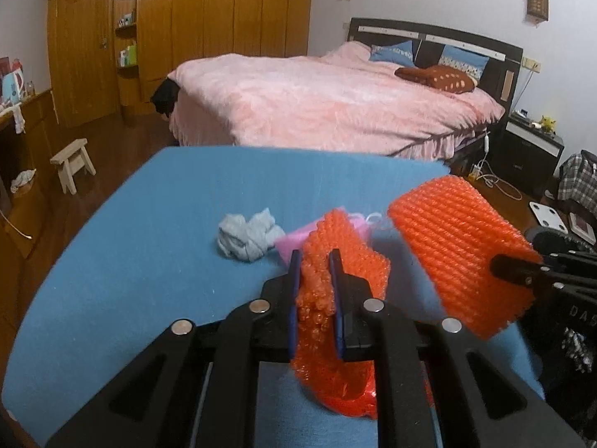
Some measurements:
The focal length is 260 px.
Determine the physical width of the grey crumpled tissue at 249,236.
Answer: I'd estimate 4.4 centimeters.
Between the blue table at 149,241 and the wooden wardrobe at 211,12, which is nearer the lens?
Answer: The closer one is the blue table.
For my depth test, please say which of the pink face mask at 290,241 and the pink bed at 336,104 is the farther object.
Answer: Looks like the pink bed.
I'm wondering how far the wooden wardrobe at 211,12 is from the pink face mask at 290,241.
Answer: Straight line: 308.6 centimeters.
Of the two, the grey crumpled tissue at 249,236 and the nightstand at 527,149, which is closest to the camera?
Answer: The grey crumpled tissue.
